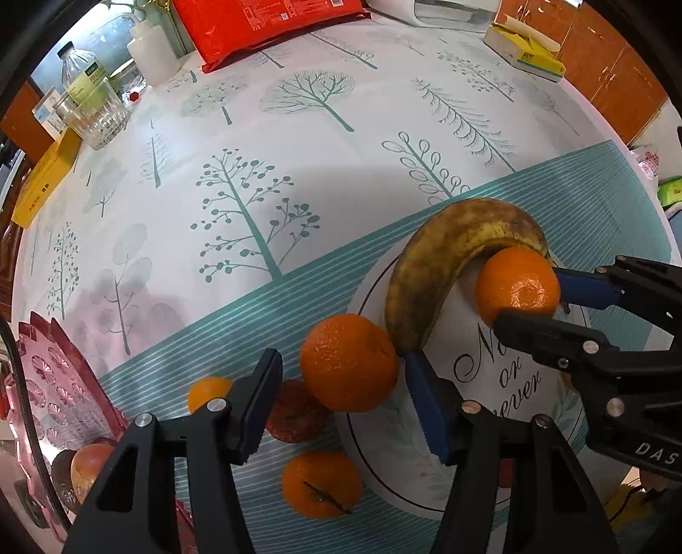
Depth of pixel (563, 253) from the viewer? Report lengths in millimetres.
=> 152 mm.
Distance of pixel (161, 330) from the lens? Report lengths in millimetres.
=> 144 mm.
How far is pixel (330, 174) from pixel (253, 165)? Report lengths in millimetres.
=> 61 mm.
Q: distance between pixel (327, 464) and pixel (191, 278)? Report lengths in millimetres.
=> 138 mm.
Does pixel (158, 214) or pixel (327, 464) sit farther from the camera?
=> Pixel (158, 214).
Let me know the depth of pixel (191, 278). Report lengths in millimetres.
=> 153 mm.
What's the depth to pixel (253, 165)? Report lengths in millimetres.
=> 175 mm.
